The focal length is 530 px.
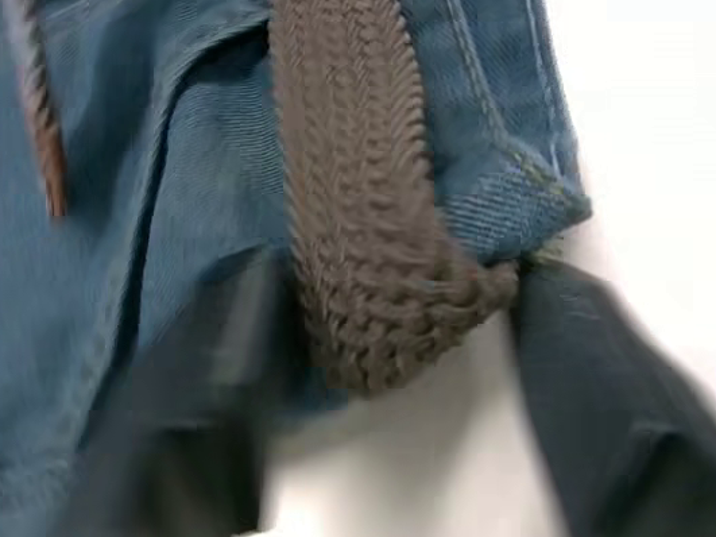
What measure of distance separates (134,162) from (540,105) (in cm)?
8.0

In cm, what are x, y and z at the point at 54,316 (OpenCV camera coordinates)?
(-5.9, 0.9, 10.2)

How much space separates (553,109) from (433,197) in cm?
3.4

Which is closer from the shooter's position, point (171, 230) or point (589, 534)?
point (589, 534)

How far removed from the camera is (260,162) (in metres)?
0.105

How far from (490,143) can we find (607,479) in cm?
5.2

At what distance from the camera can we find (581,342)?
0.068 m

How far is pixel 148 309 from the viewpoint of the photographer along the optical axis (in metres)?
0.096

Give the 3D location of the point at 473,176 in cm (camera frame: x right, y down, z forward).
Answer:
(1.8, -1.4, 8.3)

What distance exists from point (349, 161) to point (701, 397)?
5.7 cm

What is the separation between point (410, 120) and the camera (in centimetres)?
8.6

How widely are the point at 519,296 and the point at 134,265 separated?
0.071 meters

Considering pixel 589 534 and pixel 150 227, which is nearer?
pixel 589 534

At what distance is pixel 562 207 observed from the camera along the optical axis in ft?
0.267

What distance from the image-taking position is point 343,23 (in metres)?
0.096

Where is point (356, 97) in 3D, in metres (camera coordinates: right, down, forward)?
(0.000, -0.028, 0.088)

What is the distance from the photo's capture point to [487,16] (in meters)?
0.103

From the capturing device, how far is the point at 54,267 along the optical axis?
0.343ft

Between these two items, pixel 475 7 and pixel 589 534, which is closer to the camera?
pixel 589 534

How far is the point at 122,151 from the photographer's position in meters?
0.107

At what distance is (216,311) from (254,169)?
0.144ft
